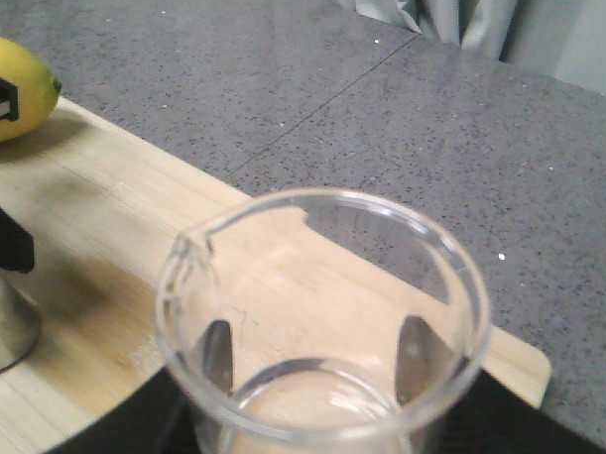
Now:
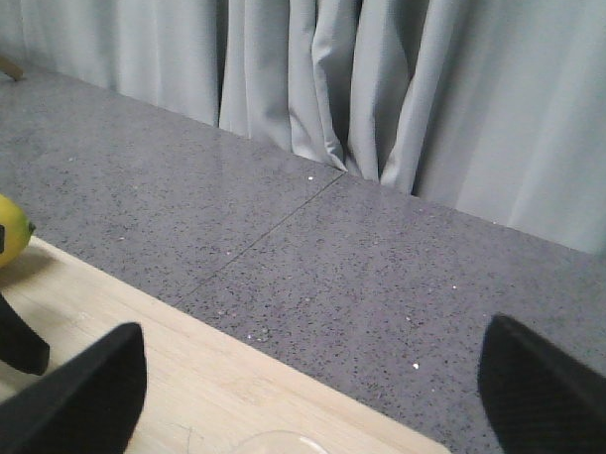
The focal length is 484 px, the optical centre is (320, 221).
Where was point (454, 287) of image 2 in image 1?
[551, 169]
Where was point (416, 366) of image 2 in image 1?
[501, 257]
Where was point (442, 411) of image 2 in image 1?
[533, 309]
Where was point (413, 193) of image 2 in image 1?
[501, 59]
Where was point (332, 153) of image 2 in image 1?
[404, 9]
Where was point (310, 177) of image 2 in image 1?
[377, 40]
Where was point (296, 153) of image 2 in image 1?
[359, 12]
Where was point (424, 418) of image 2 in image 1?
[510, 316]
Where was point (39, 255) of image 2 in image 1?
[71, 119]
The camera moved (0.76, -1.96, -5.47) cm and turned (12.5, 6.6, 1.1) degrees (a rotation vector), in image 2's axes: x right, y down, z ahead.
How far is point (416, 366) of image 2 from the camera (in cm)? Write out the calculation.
Match in image 1: (501, 257)
Lens distortion: small
Without the rotation = (501, 257) rotated by (-12.5, -6.6, -1.1) degrees = (447, 360)
Shift in x = 447 - 416 = 31 px
Pixels from centre = 447 - 320 = 127 px
Depth = (focal length * move right - pixels from centre * move ahead) / shift = (484 * 0.76 - 127 * (-5.47)) / 31 = (367.84 - (-694.69)) / 31 = 1062.53 / 31 = 34.3 cm
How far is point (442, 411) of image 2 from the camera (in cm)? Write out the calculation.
Match in image 1: (533, 309)
Lens distortion: small
Without the rotation = (533, 309) rotated by (-12.5, -6.6, -1.1) degrees = (483, 414)
Shift in x = 483 - 442 = 41 px
Pixels from centre = 483 - 320 = 163 px
Depth = (focal length * move right - pixels from centre * move ahead) / shift = (484 * 0.76 - 163 * (-5.47)) / 41 = (367.84 - (-891.61)) / 41 = 1259.45 / 41 = 30.7 cm
